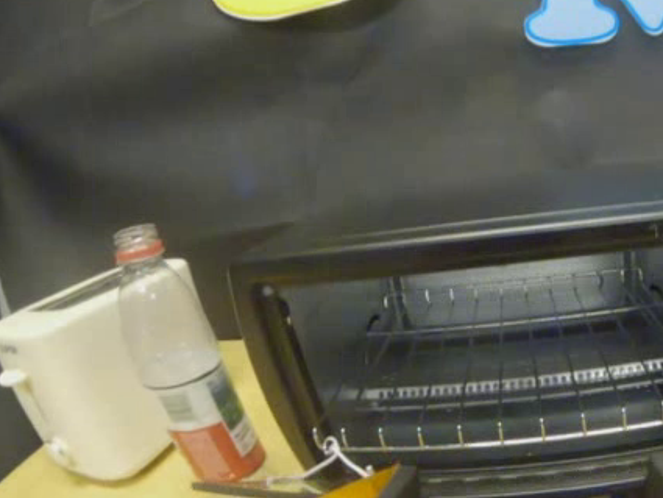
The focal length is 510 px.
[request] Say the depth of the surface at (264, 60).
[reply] About 584 millimeters
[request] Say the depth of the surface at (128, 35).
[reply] About 630 millimeters
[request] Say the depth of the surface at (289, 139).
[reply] About 600 millimeters
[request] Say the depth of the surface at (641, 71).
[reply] About 461 millimeters
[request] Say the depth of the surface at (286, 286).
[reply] About 262 millimeters
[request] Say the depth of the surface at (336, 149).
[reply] About 589 millimeters
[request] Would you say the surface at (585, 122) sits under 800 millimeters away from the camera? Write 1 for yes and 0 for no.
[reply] 1
